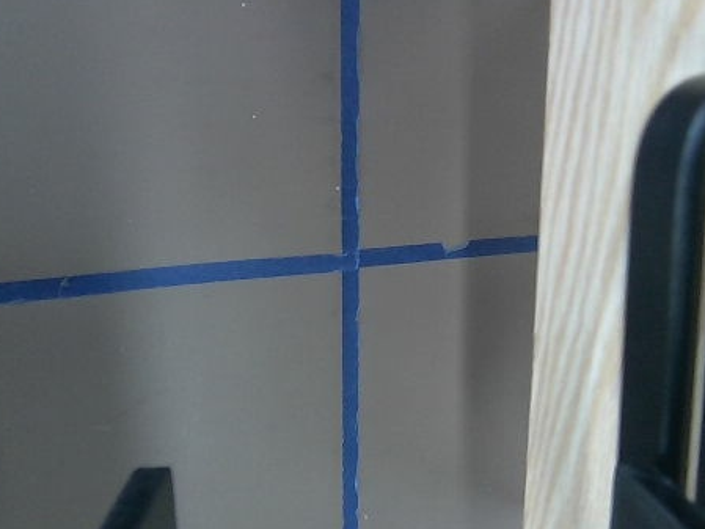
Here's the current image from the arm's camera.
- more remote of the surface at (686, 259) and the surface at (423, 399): surface at (423, 399)
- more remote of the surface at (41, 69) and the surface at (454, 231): surface at (454, 231)
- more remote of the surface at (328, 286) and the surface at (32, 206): surface at (328, 286)
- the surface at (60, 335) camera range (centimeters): 33.6
